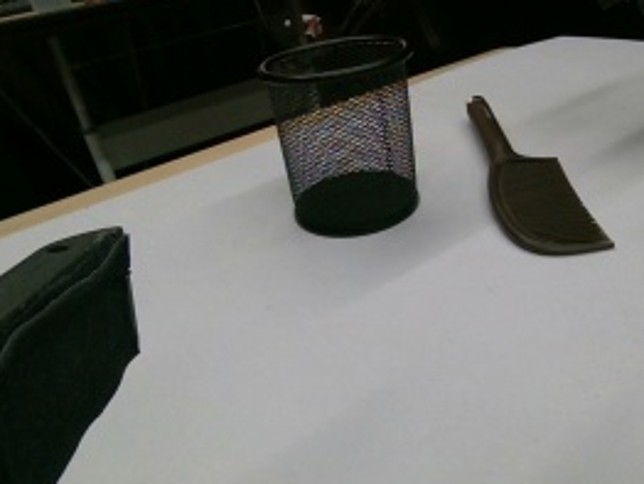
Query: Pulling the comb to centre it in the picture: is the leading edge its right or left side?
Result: left
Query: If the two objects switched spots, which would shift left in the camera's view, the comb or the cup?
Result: the comb
